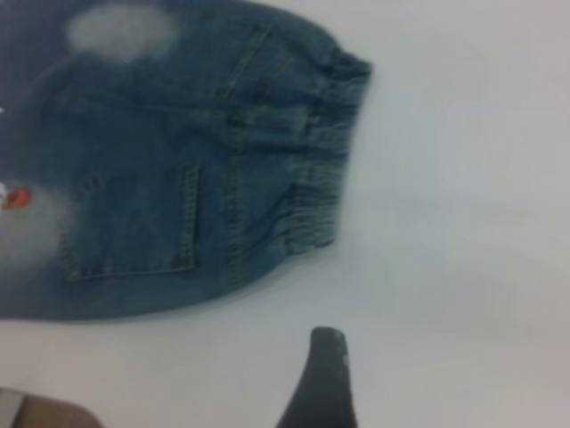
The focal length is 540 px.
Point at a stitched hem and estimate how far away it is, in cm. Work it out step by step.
Position in the image: (333, 118)
Edge pixels: (306, 150), (346, 159)
Size in pixels = sqrt((346 - 306)^2 + (159 - 150)^2) = 41 px
Real size: about 3.8 cm
Depth = focal length * real size / size in pixels = 540 * 3.8 / 41 = 50.0 cm
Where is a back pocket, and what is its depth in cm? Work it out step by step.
Position in the image: (131, 226)
Edge pixels: (64, 229), (195, 217)
Size in pixels = sqrt((195 - 64)^2 + (229 - 217)^2) = 132 px
Real size: about 12.9 cm
Depth = focal length * real size / size in pixels = 540 * 12.9 / 132 = 52.8 cm
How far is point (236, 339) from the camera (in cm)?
43.8
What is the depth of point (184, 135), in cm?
54.9
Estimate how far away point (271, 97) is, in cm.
54.7
